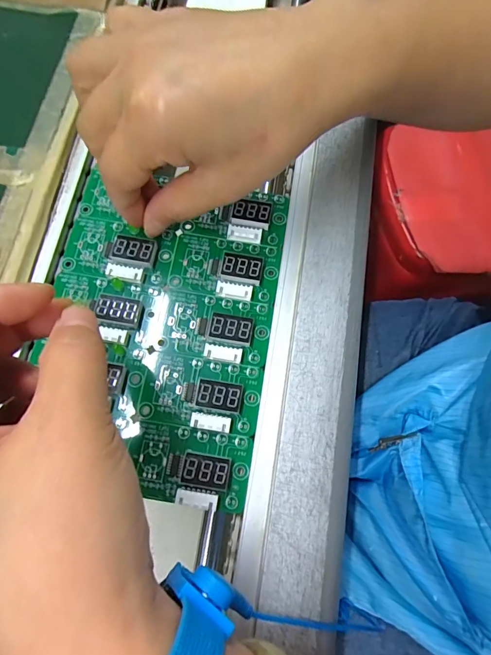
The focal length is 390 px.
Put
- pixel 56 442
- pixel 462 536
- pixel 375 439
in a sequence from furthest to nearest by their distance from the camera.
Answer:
pixel 375 439 > pixel 462 536 > pixel 56 442

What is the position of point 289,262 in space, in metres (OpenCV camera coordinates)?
(0.026, -0.038, 0.226)

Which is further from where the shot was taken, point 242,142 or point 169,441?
point 169,441

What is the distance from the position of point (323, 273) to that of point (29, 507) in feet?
0.563

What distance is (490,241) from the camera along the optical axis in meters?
0.607

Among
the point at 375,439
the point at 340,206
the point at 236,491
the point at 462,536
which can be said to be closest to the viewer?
the point at 236,491

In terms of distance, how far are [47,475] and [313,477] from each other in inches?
4.87

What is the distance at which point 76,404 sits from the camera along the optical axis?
117 millimetres

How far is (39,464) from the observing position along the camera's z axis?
0.341 ft

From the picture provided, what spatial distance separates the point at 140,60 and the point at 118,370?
5.42 inches

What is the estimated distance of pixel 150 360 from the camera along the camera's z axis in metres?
0.212

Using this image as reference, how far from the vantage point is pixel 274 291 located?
8.88 inches

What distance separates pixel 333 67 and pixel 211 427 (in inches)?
6.63

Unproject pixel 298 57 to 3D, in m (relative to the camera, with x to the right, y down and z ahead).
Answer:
(0.021, -0.107, 0.154)

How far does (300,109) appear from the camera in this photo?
0.525 feet

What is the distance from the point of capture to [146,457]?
197 millimetres

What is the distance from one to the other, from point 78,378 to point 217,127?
0.356ft

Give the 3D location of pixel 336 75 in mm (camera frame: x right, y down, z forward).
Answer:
(37, -103, 159)

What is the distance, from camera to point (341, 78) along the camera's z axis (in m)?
0.160

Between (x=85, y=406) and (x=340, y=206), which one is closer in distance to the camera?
(x=85, y=406)

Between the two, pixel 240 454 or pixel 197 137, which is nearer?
pixel 197 137

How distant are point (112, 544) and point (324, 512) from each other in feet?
0.362

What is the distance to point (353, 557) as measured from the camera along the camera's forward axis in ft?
1.141
